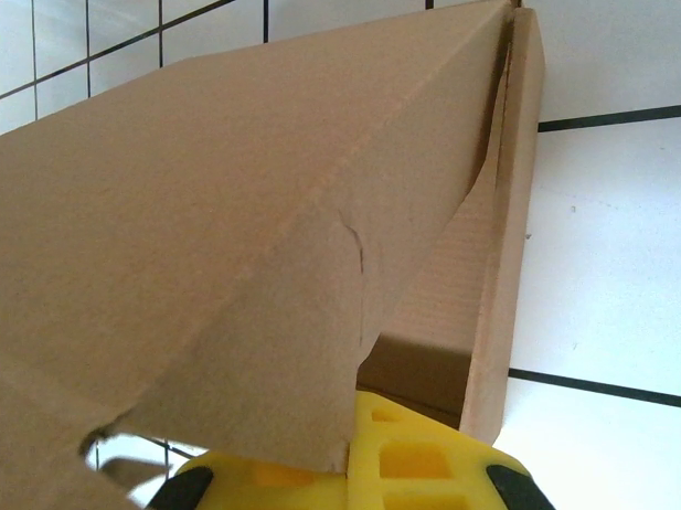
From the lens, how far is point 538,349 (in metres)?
0.17

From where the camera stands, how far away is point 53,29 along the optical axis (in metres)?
0.39

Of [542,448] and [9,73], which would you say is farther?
[9,73]

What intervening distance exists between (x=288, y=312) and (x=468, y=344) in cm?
14.9

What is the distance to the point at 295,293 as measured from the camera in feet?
0.20

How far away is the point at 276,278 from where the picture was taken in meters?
0.06

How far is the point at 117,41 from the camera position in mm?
334

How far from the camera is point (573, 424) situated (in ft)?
0.56

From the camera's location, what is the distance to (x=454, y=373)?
0.20 metres

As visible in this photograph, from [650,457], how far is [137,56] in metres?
0.38

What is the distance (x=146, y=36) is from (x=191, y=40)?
0.05m

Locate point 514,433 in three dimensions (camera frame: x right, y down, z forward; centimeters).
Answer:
(7.3, 7.5, 18.1)

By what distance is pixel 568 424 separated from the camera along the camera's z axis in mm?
170

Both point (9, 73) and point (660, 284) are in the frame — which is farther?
point (9, 73)

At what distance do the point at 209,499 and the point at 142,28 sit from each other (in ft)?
1.15

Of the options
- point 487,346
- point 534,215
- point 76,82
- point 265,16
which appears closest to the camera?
point 487,346

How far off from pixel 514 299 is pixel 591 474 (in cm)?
7.2

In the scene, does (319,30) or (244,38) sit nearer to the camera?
(319,30)

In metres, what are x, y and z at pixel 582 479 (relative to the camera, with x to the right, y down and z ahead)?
(0.094, 0.087, 0.168)

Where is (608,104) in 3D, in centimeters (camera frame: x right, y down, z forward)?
(9.8, -5.5, 16.0)

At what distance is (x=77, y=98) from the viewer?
0.37 metres

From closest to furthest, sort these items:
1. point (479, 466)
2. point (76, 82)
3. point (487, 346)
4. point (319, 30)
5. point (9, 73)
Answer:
point (479, 466) → point (487, 346) → point (319, 30) → point (76, 82) → point (9, 73)
